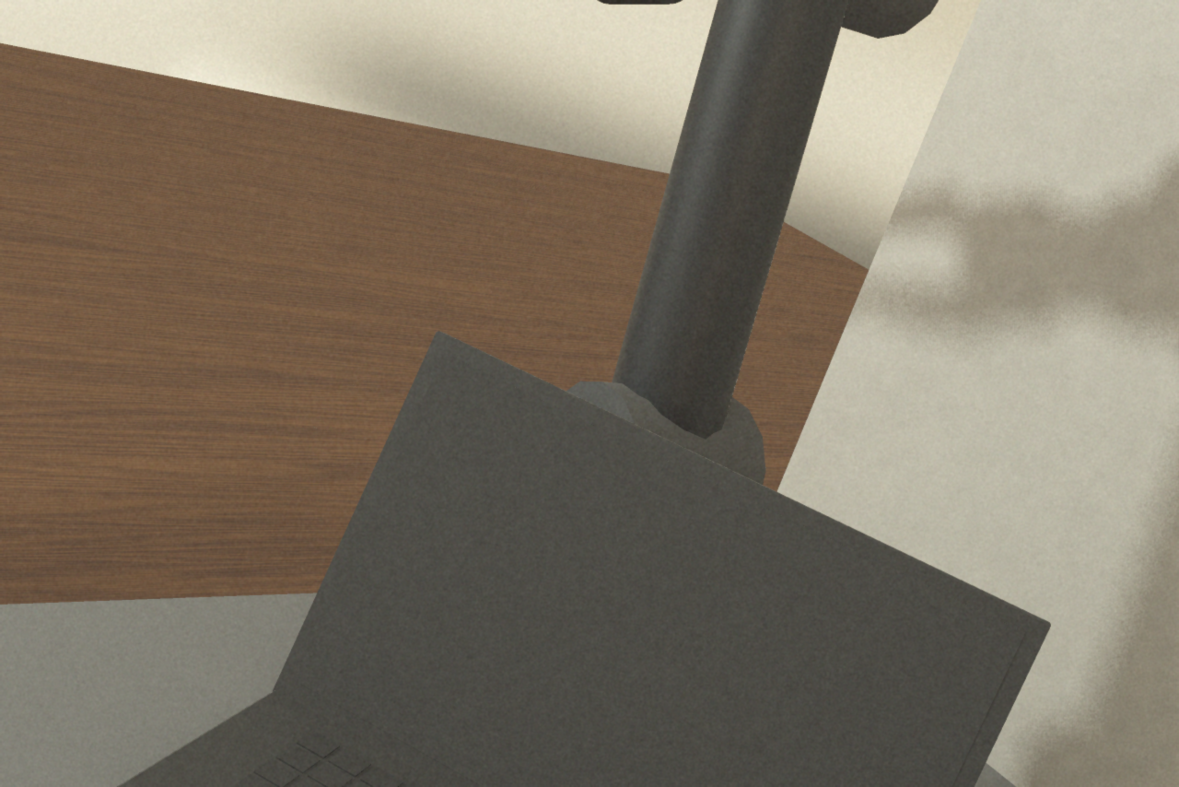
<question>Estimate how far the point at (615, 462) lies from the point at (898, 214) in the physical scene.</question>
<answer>43.8 cm</answer>
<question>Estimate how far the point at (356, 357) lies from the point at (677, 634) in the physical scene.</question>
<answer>262.4 cm</answer>
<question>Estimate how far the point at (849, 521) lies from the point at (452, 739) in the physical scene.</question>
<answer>44.9 cm</answer>
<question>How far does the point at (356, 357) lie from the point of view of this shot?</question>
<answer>336.2 cm</answer>
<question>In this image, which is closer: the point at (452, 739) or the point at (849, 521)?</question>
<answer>the point at (452, 739)</answer>
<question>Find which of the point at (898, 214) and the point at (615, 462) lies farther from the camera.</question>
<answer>the point at (898, 214)</answer>
